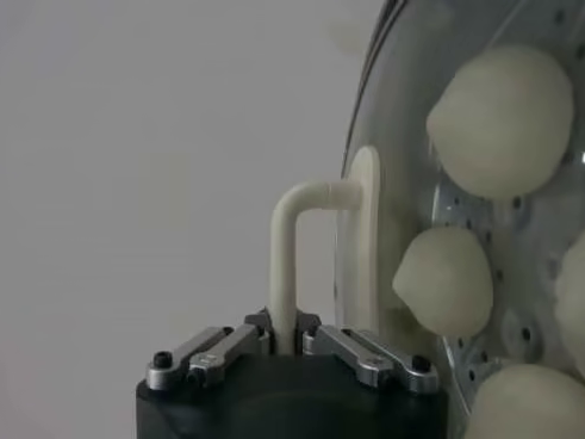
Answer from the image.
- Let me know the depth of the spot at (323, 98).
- around 54.0 cm
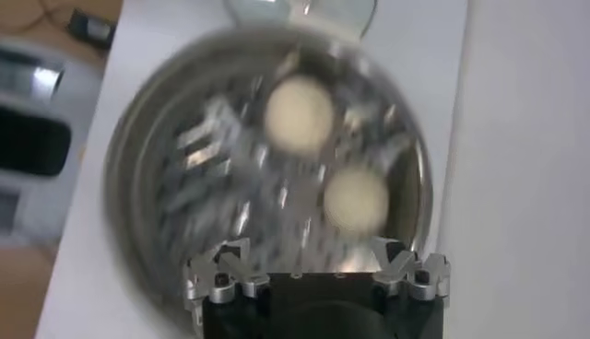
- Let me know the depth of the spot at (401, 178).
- around 32.5 cm
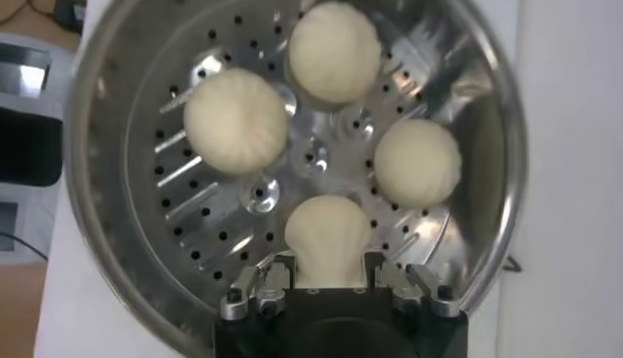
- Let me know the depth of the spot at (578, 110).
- around 46.0 cm
